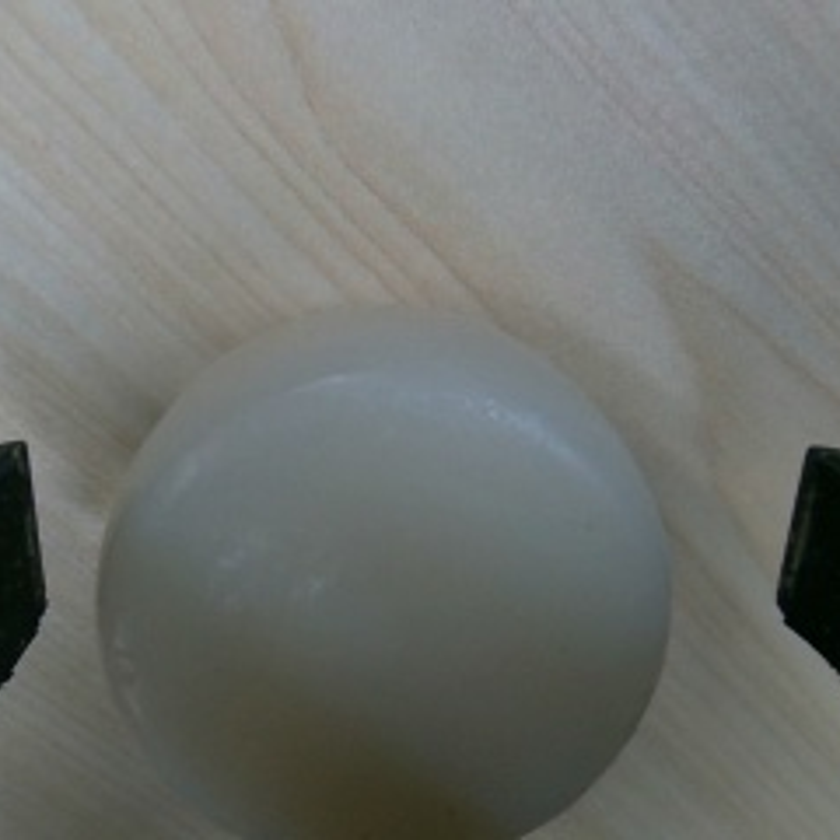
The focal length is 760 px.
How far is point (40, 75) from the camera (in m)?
0.10
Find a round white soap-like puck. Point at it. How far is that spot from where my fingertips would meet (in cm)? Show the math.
Where the fingertips would meet: pixel (398, 463), depth ~ 11.2 cm
Round white soap-like puck: pixel (383, 586), depth ~ 7.6 cm
Ahead = object depth - fingertip depth = 7.6 - 11.2 = -3.6 cm
Right of the fingertips ~ -0.4 cm
Down from the fingertips ~ 1.0 cm
Distance = sqrt(ahead**2 + right**2 + down**2) = sqrt((-3.6)**2 + (-0.4)**2 + 1.0**2) = 3.8 cm
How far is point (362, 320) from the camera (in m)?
0.09
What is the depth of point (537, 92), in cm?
10.2
